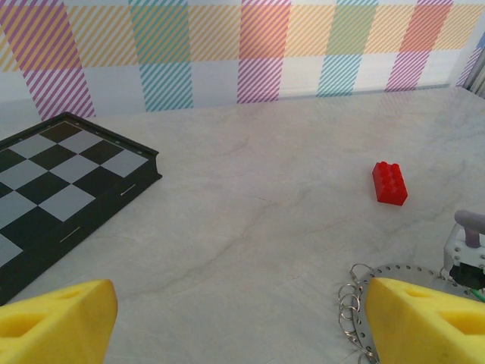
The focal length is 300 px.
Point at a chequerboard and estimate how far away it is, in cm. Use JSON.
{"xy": [63, 170], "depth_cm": 34.4}
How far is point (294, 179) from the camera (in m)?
0.417
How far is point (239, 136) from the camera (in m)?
0.489
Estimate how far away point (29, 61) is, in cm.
44.7
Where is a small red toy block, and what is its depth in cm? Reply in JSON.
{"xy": [389, 185], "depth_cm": 38.6}
